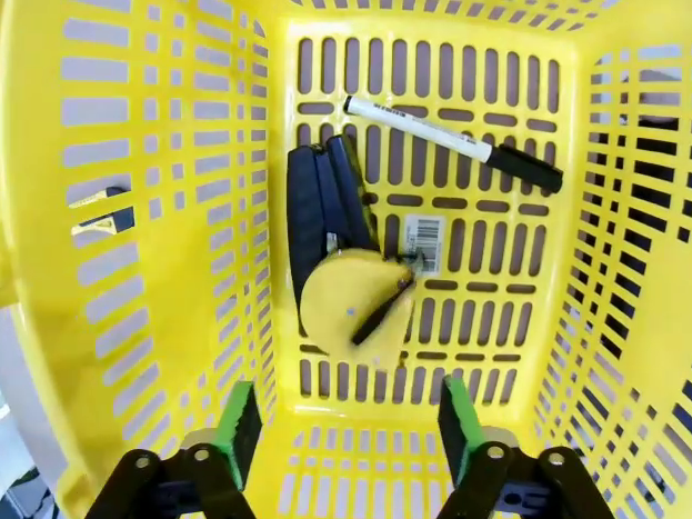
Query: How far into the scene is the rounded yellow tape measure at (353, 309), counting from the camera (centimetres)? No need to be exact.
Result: 21 cm.
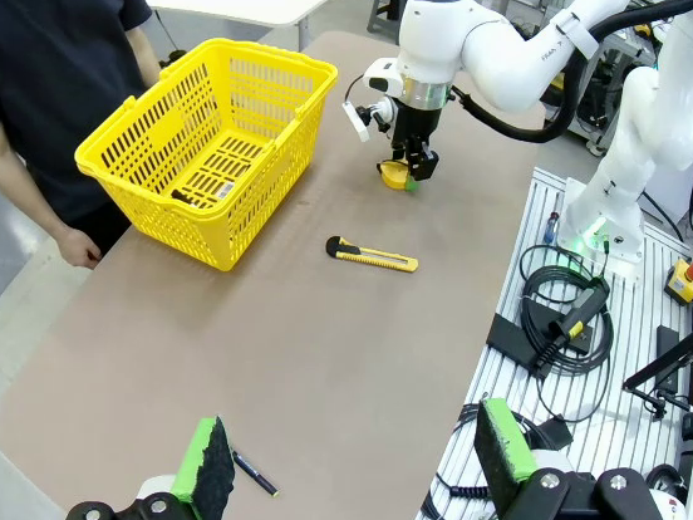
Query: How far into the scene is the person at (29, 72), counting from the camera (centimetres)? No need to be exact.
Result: 57 cm.
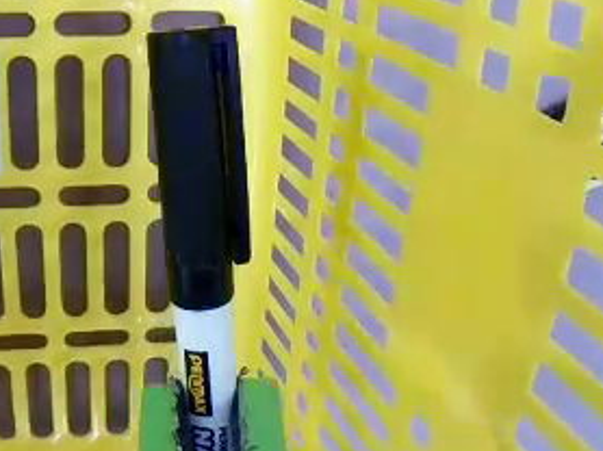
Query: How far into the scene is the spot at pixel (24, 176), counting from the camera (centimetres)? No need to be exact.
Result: 22 cm.
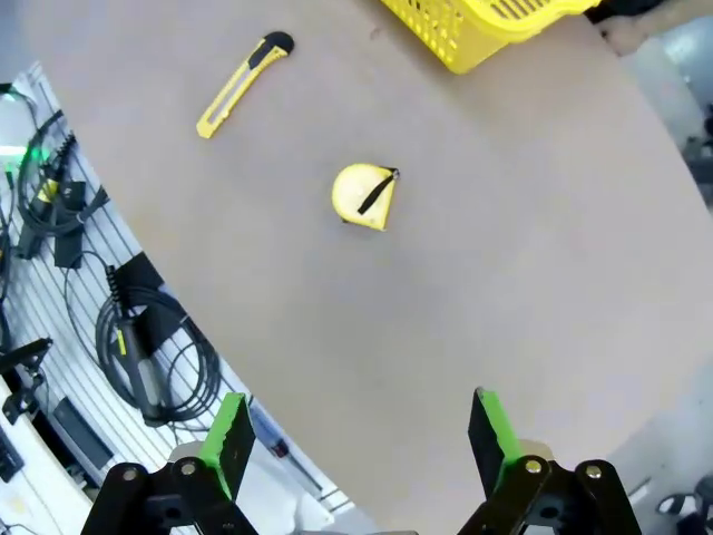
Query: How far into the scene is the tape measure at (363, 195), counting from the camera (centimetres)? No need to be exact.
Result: 38 cm.
